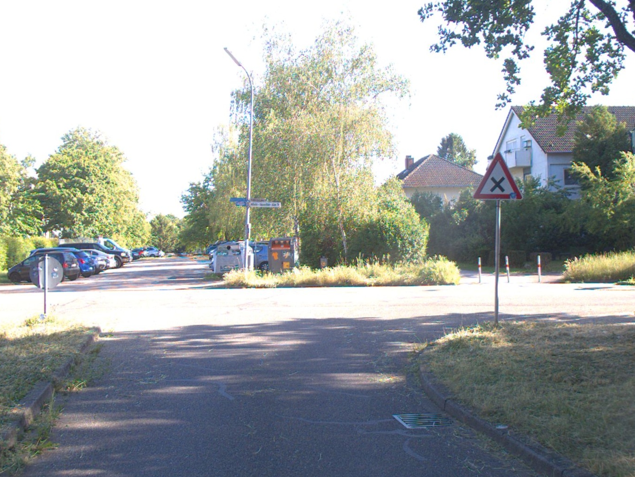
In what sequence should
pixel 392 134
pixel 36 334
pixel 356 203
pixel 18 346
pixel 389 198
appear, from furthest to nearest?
pixel 392 134 → pixel 389 198 → pixel 356 203 → pixel 36 334 → pixel 18 346

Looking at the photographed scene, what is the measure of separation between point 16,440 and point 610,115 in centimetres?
4726

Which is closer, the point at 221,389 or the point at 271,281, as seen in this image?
the point at 221,389

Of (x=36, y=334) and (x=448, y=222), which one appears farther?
(x=448, y=222)

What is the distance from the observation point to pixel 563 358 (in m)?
8.75

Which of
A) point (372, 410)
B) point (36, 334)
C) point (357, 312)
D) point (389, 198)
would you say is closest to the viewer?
point (372, 410)

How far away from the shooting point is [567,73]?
13.5 m

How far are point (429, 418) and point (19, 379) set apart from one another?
14.7 ft

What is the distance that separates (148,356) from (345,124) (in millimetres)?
25995

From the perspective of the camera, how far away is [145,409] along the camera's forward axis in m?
7.42

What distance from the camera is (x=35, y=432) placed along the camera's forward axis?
256 inches

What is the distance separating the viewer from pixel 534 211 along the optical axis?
1693 inches

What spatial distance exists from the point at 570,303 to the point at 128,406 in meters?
12.6

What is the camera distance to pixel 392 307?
18091 mm

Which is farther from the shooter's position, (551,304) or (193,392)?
(551,304)

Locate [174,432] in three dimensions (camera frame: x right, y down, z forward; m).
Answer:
(-1.26, 1.62, 6.63)

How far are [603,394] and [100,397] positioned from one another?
512 cm

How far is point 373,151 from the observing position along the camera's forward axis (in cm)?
4136

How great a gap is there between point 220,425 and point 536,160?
4926cm

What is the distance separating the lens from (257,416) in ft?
23.3

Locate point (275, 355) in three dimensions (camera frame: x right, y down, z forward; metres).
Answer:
(-0.61, 1.61, 10.91)

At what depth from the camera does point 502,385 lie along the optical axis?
7538mm

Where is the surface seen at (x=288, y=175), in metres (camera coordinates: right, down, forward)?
(-1.60, -3.24, 40.95)
